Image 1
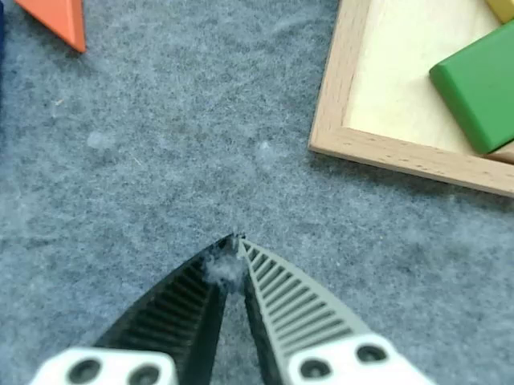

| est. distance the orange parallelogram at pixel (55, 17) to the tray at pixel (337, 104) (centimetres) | 11 |
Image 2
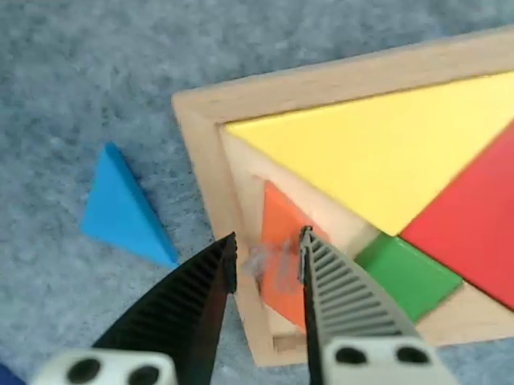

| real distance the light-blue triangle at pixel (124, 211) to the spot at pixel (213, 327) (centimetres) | 5 |
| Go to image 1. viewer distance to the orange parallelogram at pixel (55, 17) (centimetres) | 13 |
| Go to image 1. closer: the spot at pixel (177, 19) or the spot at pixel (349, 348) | spot at pixel (349, 348) |
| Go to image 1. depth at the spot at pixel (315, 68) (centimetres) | 14 |
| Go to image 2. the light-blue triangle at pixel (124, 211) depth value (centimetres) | 12 |
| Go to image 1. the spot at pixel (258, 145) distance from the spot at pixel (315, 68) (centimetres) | 4 |
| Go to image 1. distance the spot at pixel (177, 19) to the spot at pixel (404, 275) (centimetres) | 13 |
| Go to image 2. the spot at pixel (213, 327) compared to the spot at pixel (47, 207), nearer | spot at pixel (213, 327) |
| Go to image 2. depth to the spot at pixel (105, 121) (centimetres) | 12 |
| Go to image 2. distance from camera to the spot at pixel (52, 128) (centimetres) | 12 |
